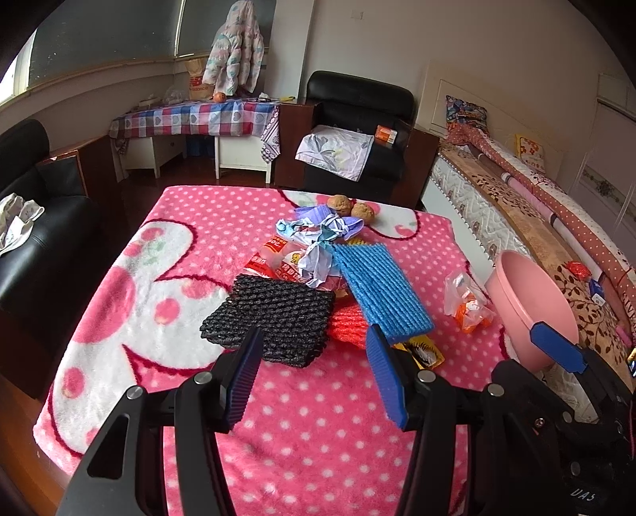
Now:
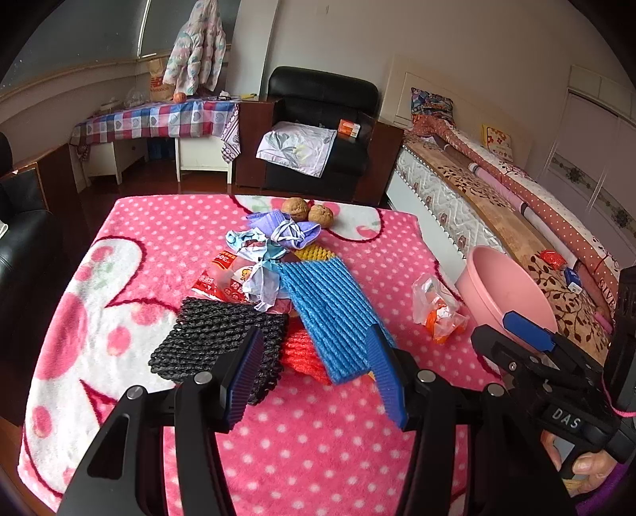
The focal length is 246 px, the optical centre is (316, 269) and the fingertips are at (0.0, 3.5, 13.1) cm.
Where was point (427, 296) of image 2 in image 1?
[458, 290]
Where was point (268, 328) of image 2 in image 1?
[318, 302]
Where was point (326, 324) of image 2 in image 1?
[373, 295]
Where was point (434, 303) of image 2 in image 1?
[464, 297]
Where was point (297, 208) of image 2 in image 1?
[341, 204]
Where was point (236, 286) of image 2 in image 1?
[286, 267]
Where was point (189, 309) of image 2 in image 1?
[242, 284]
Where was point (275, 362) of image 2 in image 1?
[322, 332]
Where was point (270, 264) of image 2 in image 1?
[324, 244]
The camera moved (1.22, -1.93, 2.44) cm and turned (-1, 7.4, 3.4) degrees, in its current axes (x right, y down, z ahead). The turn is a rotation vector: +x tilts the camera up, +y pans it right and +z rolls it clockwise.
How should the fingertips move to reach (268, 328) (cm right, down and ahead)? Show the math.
Same point in image 1: (318, 302)
Lens distortion: too large to triangulate
Estimated depth ~ 17.2 cm
Right of the camera ~ -3.5 cm
Down from the camera ~ 4.3 cm
From the fingertips = (right, down, depth) - fingertips = (-3.5, 4.3, 17.2) - (0.0, 3.5, 13.1) = (-3.5, 0.8, 4.1) cm
Between the fingers? no
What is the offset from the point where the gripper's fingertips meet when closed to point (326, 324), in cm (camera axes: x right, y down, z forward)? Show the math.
Same point in image 1: (373, 295)
Lens distortion: small
Without the rotation = (373, 295) rotated by (1, -7.4, -3.4) degrees = (342, 288)
Shift in y = 288 - 324 = -36 px
Pixels from centre = 288 - 269 = 19 px
Depth = (focal length * move down - pixels from centre * move ahead) / shift = (246 * (-1.93) - 19 * 2.44) / (-36) = (-474.78 - 46.36) / (-36) = -521.14 / (-36) = 14.5 cm
Right of the camera = (x - centre x) * depth / focal length = (326 - 316) * 14.5 / 246 = 0.6 cm
Down from the camera = (y - centre y) * depth / focal length = (324 - 269) * 14.5 / 246 = 3.2 cm
From the fingertips = (right, down, depth) - fingertips = (0.6, 3.2, 14.5) - (0.0, 3.5, 13.1) = (0.6, -0.3, 1.4) cm
Between the fingers? maybe
